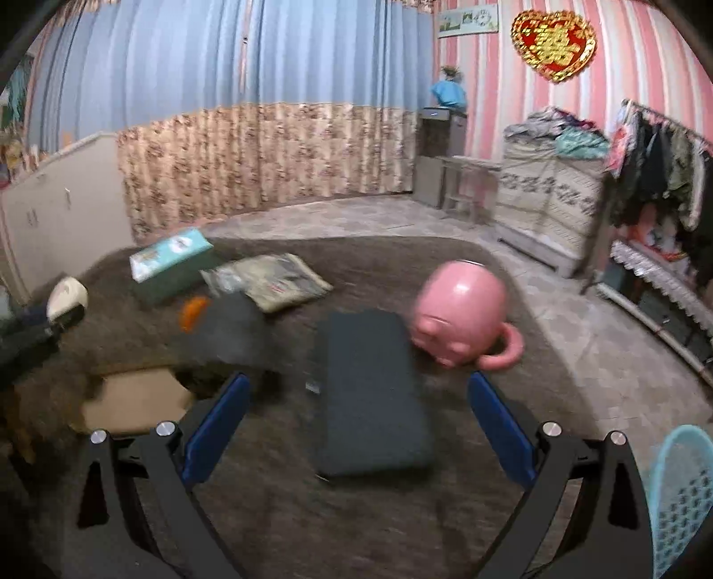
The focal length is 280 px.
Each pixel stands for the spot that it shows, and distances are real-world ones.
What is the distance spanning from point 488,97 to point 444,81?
1.546ft

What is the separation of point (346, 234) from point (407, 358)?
1.69 meters

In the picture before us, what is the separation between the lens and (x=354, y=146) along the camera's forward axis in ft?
7.80

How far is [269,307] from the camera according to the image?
0.26 metres

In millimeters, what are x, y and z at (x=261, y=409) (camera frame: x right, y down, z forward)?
(-73, 90, 188)

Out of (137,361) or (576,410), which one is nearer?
(576,410)

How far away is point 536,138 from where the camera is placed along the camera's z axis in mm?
1340

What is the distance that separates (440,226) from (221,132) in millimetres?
1934

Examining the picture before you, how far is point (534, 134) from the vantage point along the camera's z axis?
133.1 centimetres

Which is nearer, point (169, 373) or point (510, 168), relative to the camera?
point (169, 373)

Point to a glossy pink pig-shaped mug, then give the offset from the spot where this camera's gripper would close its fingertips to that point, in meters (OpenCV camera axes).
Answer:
[461, 311], offset (0.084, -0.021, 0.084)

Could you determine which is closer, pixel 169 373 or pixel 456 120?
pixel 169 373

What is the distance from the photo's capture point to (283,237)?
5.821 feet

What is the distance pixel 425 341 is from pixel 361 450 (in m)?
0.11

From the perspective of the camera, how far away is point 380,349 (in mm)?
227

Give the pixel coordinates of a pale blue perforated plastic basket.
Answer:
[682,494]

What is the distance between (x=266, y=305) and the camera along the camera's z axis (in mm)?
259

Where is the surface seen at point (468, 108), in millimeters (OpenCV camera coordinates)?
(1112, -1845, 2137)

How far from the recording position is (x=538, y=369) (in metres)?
0.22
